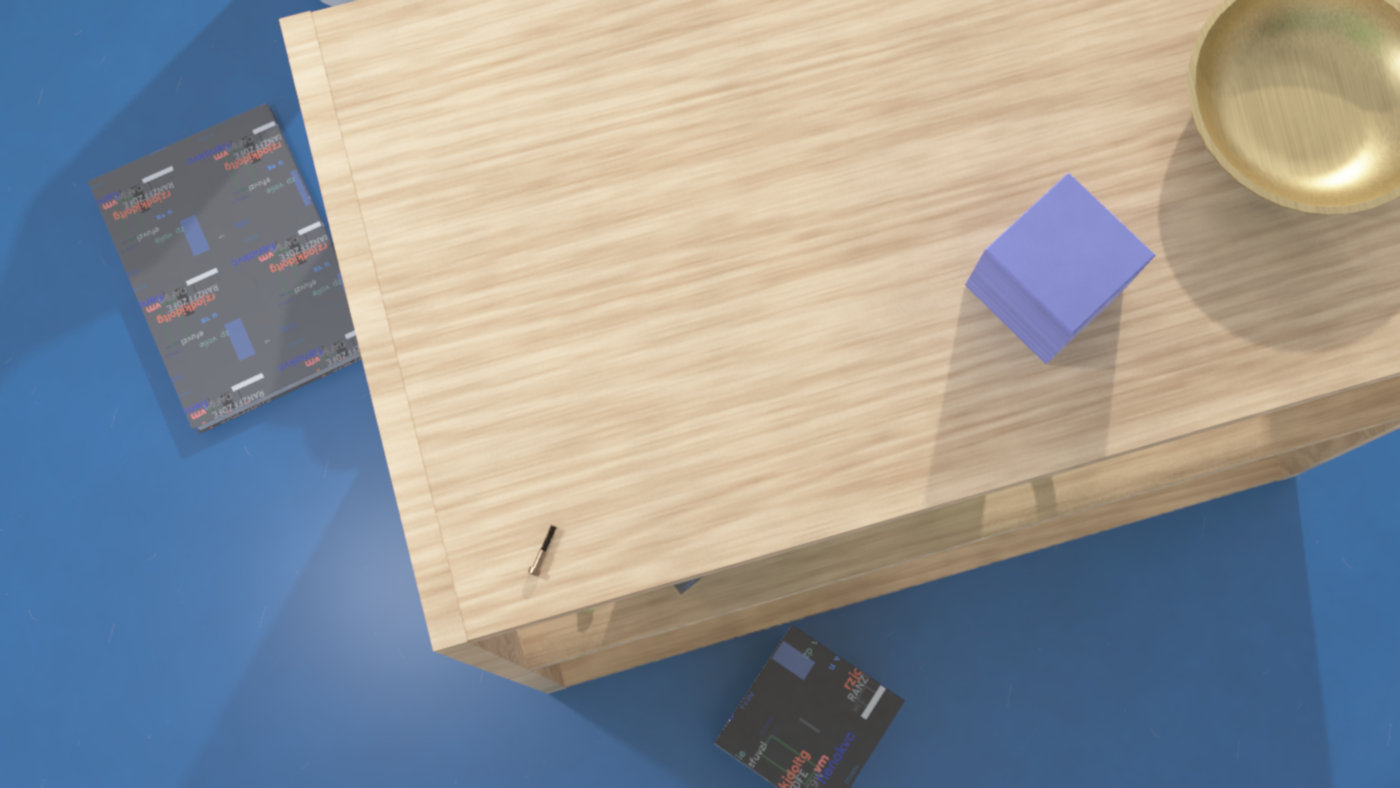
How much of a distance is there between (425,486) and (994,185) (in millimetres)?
257

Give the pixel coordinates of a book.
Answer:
(230, 267)

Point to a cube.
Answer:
[1057, 267]

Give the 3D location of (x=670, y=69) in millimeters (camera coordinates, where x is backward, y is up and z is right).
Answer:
(-626, 134, -12)

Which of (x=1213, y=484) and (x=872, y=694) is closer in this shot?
(x=872, y=694)

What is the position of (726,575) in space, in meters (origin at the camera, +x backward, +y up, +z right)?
(-0.788, -0.094, 0.014)

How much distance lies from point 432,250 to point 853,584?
47.8 cm

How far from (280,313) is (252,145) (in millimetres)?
126

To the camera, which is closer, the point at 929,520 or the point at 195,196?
the point at 929,520

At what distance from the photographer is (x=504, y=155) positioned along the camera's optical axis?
24.29 inches

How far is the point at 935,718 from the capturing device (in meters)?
0.990

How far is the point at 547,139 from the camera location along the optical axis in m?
0.619

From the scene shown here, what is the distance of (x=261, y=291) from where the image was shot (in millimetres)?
1040

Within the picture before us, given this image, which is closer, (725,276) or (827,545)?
(725,276)

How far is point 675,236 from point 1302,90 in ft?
0.864

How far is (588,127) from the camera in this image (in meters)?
0.620

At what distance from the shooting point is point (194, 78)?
1.094 metres

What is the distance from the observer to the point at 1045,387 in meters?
0.594

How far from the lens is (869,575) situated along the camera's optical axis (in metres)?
0.998
